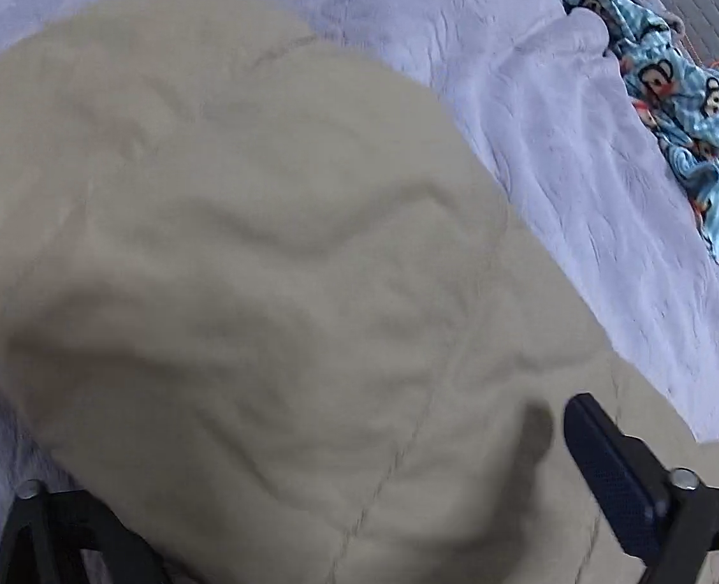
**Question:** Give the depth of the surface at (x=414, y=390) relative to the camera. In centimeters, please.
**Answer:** 9.0

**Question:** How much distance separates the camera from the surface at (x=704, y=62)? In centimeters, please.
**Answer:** 73.4

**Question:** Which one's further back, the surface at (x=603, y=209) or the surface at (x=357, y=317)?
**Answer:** surface at (x=603, y=209)

